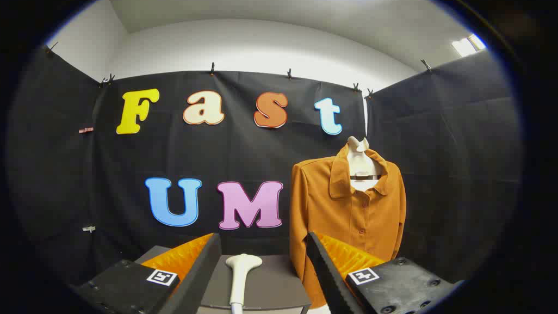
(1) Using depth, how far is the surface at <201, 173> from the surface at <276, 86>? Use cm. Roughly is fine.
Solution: Looks like 74 centimeters.
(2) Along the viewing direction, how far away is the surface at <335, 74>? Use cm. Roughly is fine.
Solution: Close to 124 centimeters.
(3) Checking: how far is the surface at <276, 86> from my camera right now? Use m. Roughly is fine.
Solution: Approximately 1.04 meters.
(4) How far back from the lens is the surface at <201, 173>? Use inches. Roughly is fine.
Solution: Looks like 33 inches.
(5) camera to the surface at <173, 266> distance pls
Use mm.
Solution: 74 millimeters or so.
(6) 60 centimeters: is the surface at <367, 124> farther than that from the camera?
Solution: Yes
